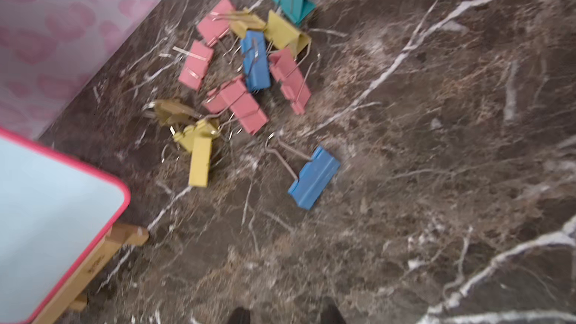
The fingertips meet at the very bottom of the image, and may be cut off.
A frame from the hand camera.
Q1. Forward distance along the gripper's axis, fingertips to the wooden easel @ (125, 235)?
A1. 18.8 centimetres

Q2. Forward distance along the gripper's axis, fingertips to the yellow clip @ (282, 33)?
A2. 23.5 centimetres

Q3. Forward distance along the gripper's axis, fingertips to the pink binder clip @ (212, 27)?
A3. 29.4 centimetres

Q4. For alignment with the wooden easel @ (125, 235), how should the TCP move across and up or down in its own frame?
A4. 19.7 centimetres left, 11.1 centimetres down

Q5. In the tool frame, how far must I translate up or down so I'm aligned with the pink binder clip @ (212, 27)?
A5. 10.5 centimetres up

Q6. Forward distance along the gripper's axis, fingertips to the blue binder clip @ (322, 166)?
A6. 14.7 centimetres

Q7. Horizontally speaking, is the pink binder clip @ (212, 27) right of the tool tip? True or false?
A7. False

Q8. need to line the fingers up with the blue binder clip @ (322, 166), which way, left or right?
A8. Right

